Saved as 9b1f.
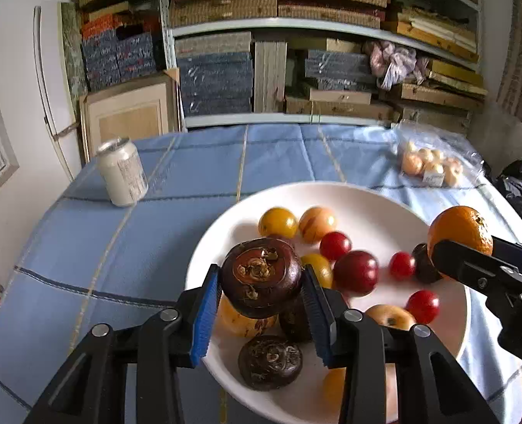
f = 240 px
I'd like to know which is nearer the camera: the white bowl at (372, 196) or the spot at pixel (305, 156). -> the white bowl at (372, 196)
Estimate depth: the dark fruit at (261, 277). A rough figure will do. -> ~11 centimetres
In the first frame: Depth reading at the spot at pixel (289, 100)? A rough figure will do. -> ~114 centimetres
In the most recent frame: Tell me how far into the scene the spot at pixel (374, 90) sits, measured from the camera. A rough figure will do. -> ~107 centimetres
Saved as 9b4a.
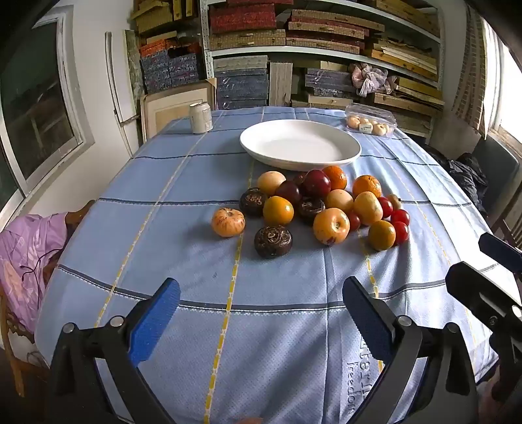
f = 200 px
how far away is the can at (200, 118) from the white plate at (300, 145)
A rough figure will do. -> ~29 centimetres
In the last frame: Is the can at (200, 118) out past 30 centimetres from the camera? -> yes
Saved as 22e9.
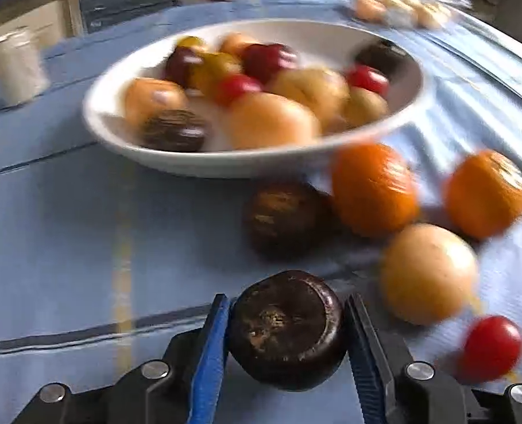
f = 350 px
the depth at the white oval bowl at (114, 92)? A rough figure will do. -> ~26 centimetres
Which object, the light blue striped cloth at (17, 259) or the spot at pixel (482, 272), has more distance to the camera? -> the light blue striped cloth at (17, 259)
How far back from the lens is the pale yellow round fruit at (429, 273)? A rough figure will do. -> ~12 centimetres
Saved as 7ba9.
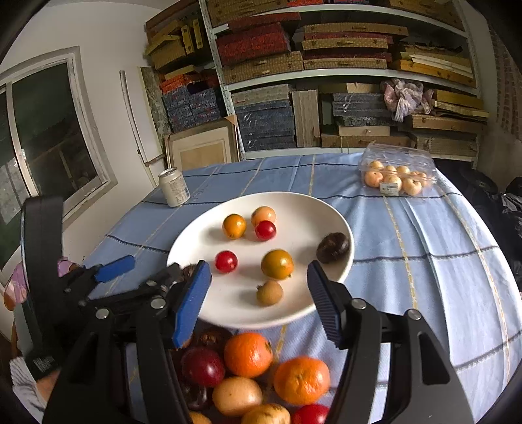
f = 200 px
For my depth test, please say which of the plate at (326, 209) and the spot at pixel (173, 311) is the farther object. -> the plate at (326, 209)
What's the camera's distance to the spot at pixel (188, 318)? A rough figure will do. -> ~8 centimetres
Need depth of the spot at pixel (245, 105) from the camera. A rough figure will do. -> ~122 centimetres
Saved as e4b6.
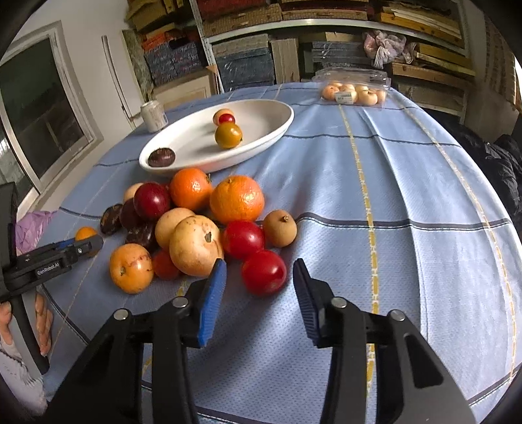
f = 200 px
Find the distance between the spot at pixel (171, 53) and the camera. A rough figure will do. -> ~110 centimetres
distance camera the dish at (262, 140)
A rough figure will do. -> ~21 centimetres
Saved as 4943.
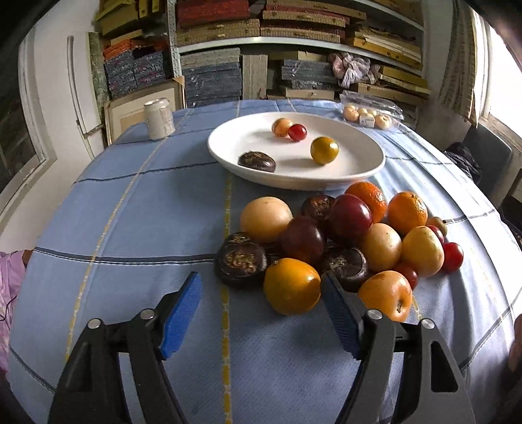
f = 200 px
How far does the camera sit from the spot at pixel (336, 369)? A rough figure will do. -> ~10 centimetres
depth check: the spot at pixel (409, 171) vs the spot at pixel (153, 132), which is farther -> the spot at pixel (153, 132)
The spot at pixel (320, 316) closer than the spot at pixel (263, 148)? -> yes
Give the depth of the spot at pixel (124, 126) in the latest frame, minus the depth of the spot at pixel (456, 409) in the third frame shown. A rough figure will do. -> 98 centimetres
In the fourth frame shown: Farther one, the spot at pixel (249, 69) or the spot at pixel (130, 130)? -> the spot at pixel (130, 130)
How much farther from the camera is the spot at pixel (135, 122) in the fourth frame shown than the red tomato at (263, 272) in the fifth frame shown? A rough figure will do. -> 107 centimetres
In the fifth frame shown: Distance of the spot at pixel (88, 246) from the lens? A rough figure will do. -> ~17 centimetres
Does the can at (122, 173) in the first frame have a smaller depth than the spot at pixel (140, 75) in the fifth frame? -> yes
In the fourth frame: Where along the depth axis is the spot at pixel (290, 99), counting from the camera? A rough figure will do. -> ~113 centimetres
